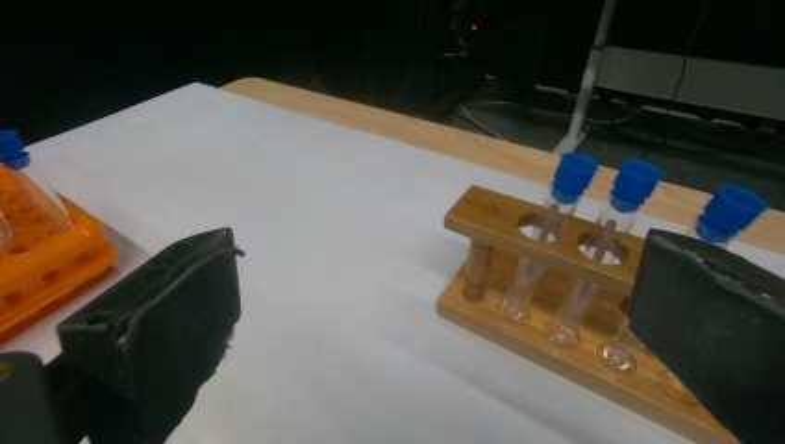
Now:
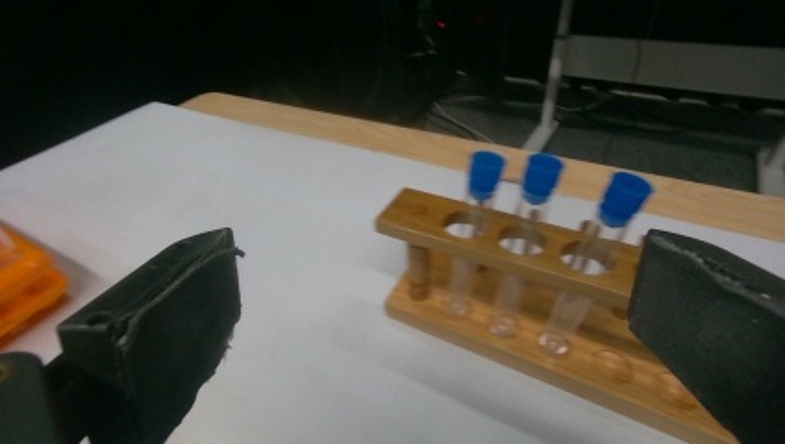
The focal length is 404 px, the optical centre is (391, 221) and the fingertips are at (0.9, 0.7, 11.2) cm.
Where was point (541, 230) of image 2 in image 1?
[622, 239]
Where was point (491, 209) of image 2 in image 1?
[569, 215]
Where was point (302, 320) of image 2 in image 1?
[350, 312]
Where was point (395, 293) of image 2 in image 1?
[447, 292]
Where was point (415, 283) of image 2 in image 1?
[472, 284]
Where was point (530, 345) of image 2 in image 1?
[591, 357]
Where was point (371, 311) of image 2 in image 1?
[420, 309]
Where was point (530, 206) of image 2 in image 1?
[615, 214]
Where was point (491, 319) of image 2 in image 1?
[549, 327]
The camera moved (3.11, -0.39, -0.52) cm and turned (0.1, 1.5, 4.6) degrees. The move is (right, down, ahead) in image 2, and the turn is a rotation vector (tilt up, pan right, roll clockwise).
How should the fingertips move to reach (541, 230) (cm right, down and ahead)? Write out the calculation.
In image 1: (622, 239)
Lens distortion: small
With the camera's turn undone = (622, 239) rotated by (-0.1, -1.5, -4.6) degrees = (609, 222)
Parallax in x = 609 - 541 = 68 px
Pixels from centre = 609 - 391 = 218 px
Depth = (focal length * move right - pixels from centre * move ahead) / parallax = (404 * 3.11 - 218 * (-0.52)) / 68 = (1256.44 - (-113.36)) / 68 = 1369.8 / 68 = 20.1 cm
Right of the camera = (x - centre x) * depth / focal length = (541 - 391) * 20.1 / 404 = 7.5 cm
Down from the camera = (y - centre y) * depth / focal length = (230 - 221) * 20.1 / 404 = 0.4 cm
Offset = (right, down, depth) - fingertips = (7.5, 0.4, 20.1) - (0.9, 0.7, 11.2) = (6.6, -0.3, 8.9) cm
Between the fingers? no
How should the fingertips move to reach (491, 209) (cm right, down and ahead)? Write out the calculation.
In image 1: (569, 215)
Lens distortion: small
With the camera's turn undone = (569, 215) rotated by (-0.1, -1.5, -4.6) degrees = (556, 202)
Parallax in x = 556 - 491 = 65 px
Pixels from centre = 556 - 391 = 165 px
Depth = (focal length * move right - pixels from centre * move ahead) / parallax = (404 * 3.11 - 165 * (-0.52)) / 65 = (1256.44 - (-85.8)) / 65 = 1342.24 / 65 = 20.6 cm
Right of the camera = (x - centre x) * depth / focal length = (491 - 391) * 20.6 / 404 = 5.1 cm
Down from the camera = (y - centre y) * depth / focal length = (209 - 221) * 20.6 / 404 = -0.6 cm
Offset = (right, down, depth) - fingertips = (5.1, -0.6, 20.6) - (0.9, 0.7, 11.2) = (4.2, -1.3, 9.4) cm
Between the fingers? no
